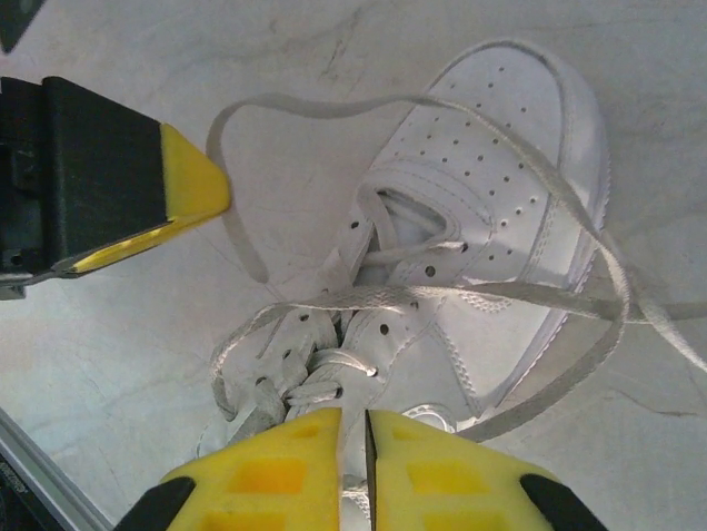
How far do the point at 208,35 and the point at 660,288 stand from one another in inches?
12.52

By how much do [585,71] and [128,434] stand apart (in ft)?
1.20

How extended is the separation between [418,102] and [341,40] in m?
0.11

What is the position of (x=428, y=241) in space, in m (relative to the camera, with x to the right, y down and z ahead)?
(0.026, -0.009, 0.154)

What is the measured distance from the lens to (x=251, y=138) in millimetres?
285

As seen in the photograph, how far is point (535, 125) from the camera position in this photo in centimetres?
16.3

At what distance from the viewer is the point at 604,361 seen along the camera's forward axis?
7.24 inches

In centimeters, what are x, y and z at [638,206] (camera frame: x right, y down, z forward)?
(11.9, -2.5, 18.2)

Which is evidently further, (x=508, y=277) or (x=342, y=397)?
(x=508, y=277)

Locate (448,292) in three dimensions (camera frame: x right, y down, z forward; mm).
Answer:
(34, 9, 156)

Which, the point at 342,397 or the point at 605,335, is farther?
the point at 605,335

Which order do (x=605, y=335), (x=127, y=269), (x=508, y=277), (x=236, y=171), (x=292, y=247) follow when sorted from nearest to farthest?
(x=508, y=277), (x=605, y=335), (x=292, y=247), (x=236, y=171), (x=127, y=269)

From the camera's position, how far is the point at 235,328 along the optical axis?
280 mm

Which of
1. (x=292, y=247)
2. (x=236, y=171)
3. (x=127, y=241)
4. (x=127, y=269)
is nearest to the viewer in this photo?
(x=127, y=241)

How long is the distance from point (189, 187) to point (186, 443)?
0.21 metres

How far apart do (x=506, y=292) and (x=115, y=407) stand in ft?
1.01

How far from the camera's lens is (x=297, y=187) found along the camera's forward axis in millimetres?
265

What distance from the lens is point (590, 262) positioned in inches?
7.27

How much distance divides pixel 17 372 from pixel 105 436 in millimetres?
142

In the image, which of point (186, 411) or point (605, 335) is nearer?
point (605, 335)

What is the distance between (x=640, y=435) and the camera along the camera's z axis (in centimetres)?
17.6

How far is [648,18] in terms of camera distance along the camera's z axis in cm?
18.5

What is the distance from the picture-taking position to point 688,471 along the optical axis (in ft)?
0.55
